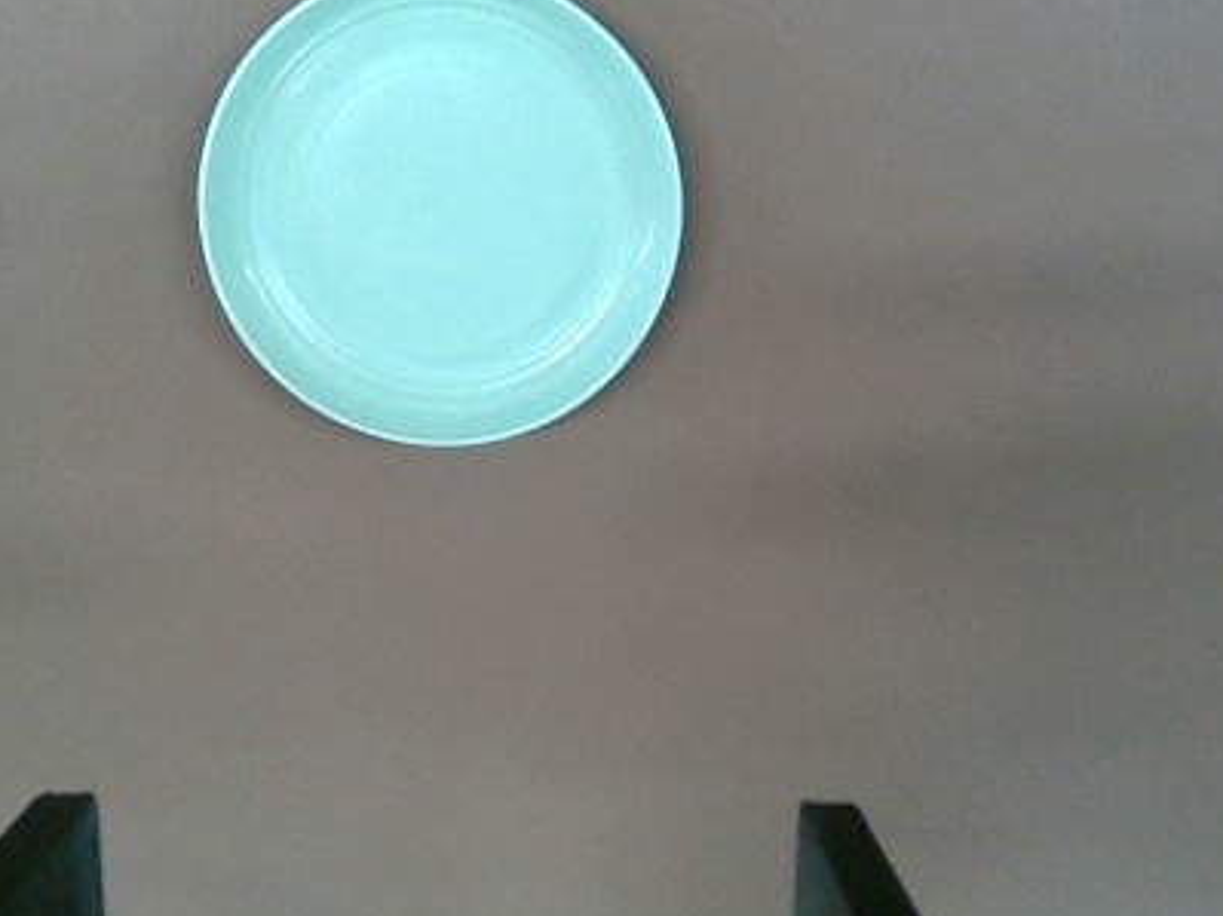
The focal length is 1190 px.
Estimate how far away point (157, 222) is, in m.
0.513
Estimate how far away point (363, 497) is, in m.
0.550
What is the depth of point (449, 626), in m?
0.569
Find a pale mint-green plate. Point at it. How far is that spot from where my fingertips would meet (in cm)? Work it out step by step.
Where the fingertips would meet: at (460, 828), depth ≈ 16.4 cm
Pale mint-green plate: at (439, 185), depth ≈ 50.5 cm
Forward = object depth − fingertip depth = 50.5 − 16.4 = 34.1 cm
Right of the fingertips ≈ -3.1 cm
Down from the fingertips ≈ -15.0 cm
Straight-line distance = √(forward² + right² + down²) = √(34.1² + (-3.1)² + (-15.0)²) = 37.4 cm
